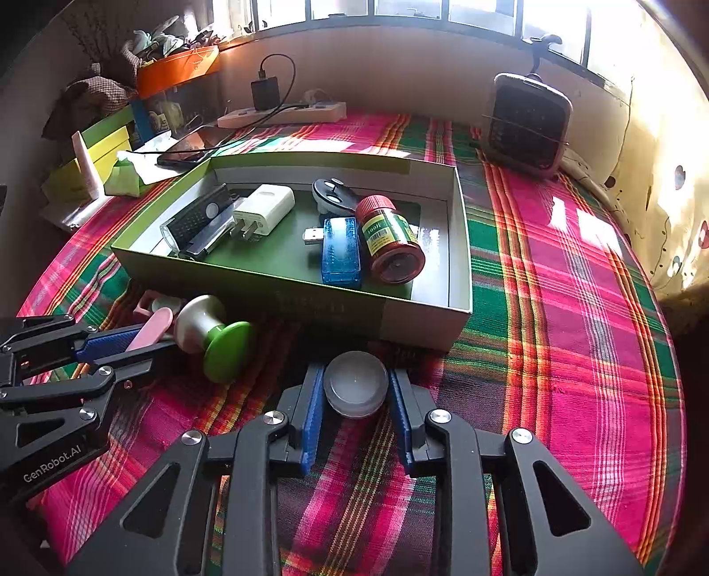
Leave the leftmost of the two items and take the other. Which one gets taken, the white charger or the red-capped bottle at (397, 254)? the red-capped bottle
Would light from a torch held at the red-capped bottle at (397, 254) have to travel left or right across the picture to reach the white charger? left
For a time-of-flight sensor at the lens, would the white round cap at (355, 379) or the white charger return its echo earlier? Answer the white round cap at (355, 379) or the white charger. the white round cap
